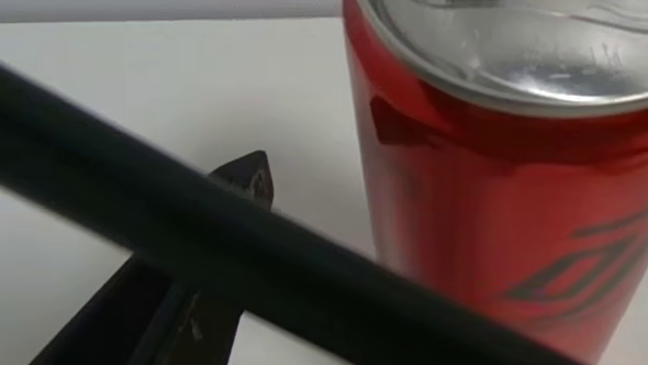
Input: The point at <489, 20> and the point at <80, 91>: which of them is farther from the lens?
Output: The point at <80, 91>
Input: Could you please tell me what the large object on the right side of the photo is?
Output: It is a red drink can with a silver top and dark markings.
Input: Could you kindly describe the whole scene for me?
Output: A red drink can with a silver top stands on the right, on a plain white surface. A blurry black bar runs diagonally across the foreground, from the upper left to the lower right. Behind the bar, at the lower left, is a dark, pointed piece that looks like a worn gripper jaw.
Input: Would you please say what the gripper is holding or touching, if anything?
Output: Nothing that can be clearly seen.
